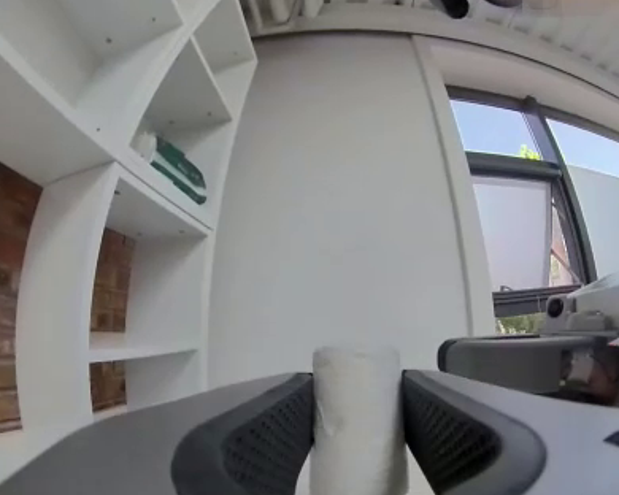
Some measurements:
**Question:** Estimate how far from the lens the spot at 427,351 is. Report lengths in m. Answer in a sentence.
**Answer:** The spot at 427,351 appears at a camera distance of 0.67 m.

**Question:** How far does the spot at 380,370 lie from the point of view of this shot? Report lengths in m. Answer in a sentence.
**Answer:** The distance from the camera to the spot at 380,370 is 0.10 m.

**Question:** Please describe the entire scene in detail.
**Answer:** A gripper with grey and black jaws holds a white cylindrical object in the foreground. White shelving stands on the left against exposed brick, with a green and white item resting on one shelf. A plain white panel fills the centre, and dark-framed windows on the right let in daylight.

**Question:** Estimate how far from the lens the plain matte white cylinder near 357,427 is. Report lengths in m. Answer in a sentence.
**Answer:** From the viewpoint of this photo, the plain matte white cylinder near 357,427 is 0.09 m away.

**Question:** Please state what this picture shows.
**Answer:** The picture shows a gripper grasping a white cylindrical object in a bright room with white shelves, a plain white panel and dark-framed windows.

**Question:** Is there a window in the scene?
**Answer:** Yes, there is.

